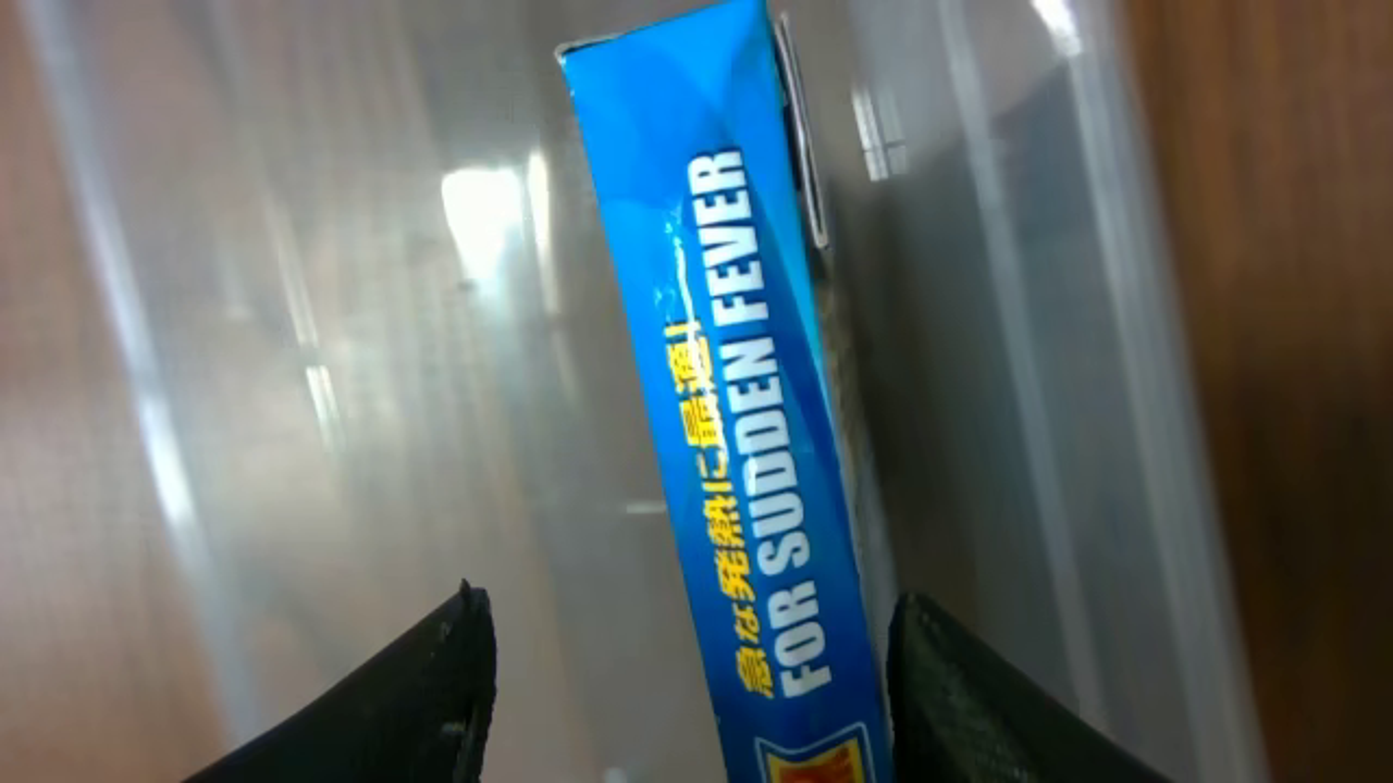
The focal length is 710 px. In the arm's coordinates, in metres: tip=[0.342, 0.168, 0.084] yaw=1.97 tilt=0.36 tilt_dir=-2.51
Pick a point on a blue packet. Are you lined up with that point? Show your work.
Blue packet: at (732, 305)
Going straight down, the gripper lands at: (723, 490)
Offset right in the picture ≈ 0.006 m
Offset up in the picture ≈ 0.045 m
Picture right, in the arm's axes = (cos(yaw), sin(yaw)) = (cos(1.97), sin(1.97)) = (-0.389, 0.921)
Picture up, in the arm's axes = (-sin(yaw), cos(yaw)) = (-0.921, -0.389)
Move = offset right × picture right + offset up × picture up = 0.006 × (-0.389, 0.921) + 0.045 × (-0.921, -0.389) = (-0.044, -0.012) m
Target = tip + move = (0.342, 0.168) + (-0.044, -0.012) = (0.298, 0.156) m
Length of the move = √((-0.044)² + (-0.012)²) = 0.046 m
Lined up (within 0.02 m)? 0.046 ≥ 0.02, so no
